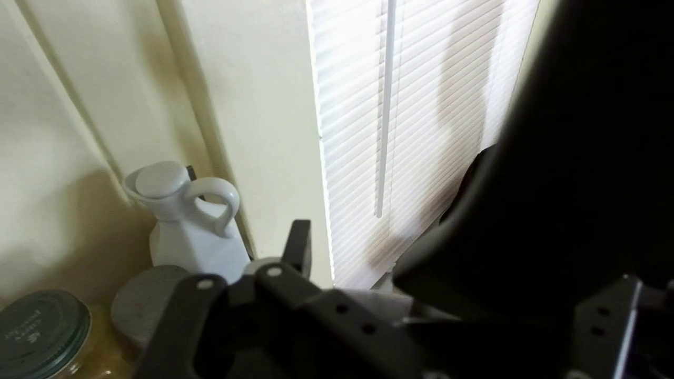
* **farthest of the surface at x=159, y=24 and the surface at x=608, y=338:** the surface at x=159, y=24
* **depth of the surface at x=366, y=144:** 0.579 m
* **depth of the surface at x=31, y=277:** 0.218 m
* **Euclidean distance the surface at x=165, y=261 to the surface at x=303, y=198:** 0.145 m
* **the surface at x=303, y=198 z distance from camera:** 0.351 m
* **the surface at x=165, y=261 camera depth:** 0.228 m
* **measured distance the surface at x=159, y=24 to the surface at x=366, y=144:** 0.396 m
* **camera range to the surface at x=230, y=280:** 0.254 m
